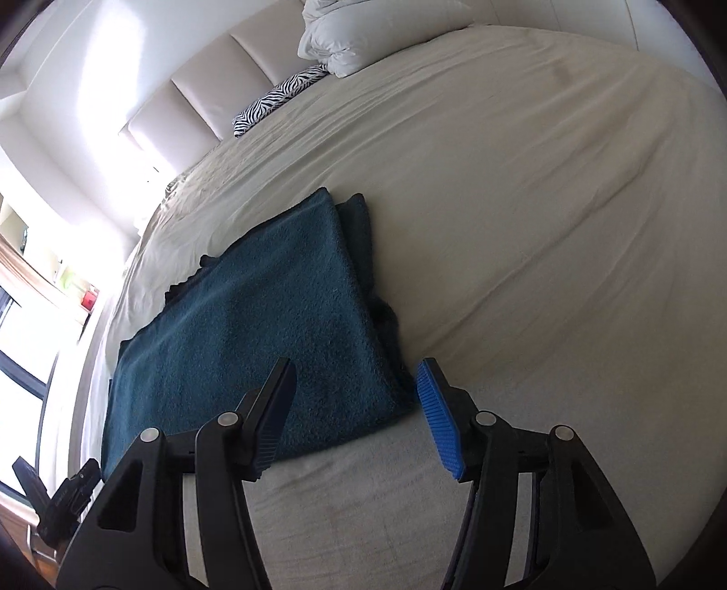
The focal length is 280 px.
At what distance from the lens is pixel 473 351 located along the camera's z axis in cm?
15.3

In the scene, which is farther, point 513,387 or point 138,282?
point 138,282

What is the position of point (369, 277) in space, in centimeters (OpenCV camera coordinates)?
(0.6, -1.0, 21.3)

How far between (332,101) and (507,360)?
0.82 metres

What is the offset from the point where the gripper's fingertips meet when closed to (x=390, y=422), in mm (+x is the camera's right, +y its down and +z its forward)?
(16, 41, 22)

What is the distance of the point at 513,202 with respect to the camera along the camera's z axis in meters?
0.20

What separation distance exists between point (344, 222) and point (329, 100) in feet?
2.25

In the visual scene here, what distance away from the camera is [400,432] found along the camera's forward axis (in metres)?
0.15

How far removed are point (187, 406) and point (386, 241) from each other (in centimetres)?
24.3

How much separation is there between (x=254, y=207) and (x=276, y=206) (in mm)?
79

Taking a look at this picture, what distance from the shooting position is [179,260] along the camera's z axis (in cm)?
53.7

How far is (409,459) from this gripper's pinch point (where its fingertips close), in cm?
6.5

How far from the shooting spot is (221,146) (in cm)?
137.4

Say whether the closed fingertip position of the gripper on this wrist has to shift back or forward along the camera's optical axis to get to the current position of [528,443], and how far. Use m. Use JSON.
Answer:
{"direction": "back", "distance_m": 0.064}

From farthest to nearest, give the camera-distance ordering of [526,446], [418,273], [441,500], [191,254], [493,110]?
[191,254]
[493,110]
[418,273]
[441,500]
[526,446]

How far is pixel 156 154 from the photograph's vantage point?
137.9 cm

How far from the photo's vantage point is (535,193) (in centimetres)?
18.9

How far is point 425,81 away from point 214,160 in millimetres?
1149

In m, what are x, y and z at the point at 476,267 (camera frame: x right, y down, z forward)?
(0.080, -0.016, 0.182)

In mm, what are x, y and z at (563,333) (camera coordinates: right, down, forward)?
(117, 25, 129)

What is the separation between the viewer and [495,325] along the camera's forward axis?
0.15 meters

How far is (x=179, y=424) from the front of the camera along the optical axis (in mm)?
204

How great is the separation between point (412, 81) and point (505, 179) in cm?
47.3

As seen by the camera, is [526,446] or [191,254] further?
[191,254]

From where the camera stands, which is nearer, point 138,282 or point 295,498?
point 295,498

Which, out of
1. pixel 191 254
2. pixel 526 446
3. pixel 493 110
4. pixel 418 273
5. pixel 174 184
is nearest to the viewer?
pixel 526 446

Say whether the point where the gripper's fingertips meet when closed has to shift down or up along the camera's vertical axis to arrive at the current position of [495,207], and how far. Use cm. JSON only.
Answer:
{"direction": "up", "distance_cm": 10.4}
